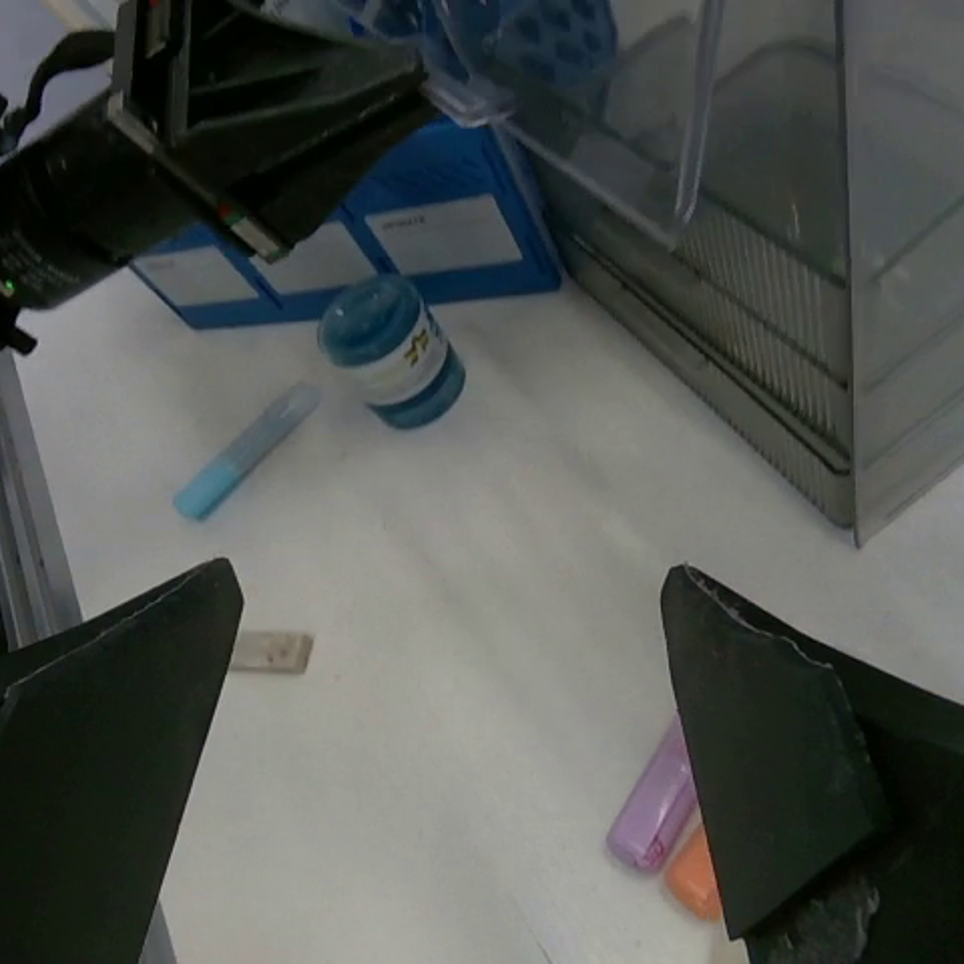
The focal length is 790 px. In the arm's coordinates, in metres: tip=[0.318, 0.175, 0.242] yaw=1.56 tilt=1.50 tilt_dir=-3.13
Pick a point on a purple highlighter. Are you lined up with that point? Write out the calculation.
Purple highlighter: at (663, 806)
Going straight down, the gripper lands at: (658, 816)
Offset right in the image ≈ 0.003 m
Offset up in the image ≈ 0.003 m
Image right, in the arm's axes = (cos(yaw), sin(yaw)) = (cos(1.56), sin(1.56)) = (0.011, 1.000)
Image up, in the arm's axes = (-sin(yaw), cos(yaw)) = (-1.000, 0.011)
Move = offset right × image right + offset up × image up = 0.003 × (0.011, 1.000) + 0.003 × (-1.000, 0.011) = (-0.003, 0.003) m
Goal = tip + move = (0.318, 0.175) + (-0.003, 0.003) = (0.315, 0.178) m
Length of the move = √((-0.003)² + 0.003²) = 0.004 m
Lined up (within 0.02 m)? 0.004 < 0.02, so yes
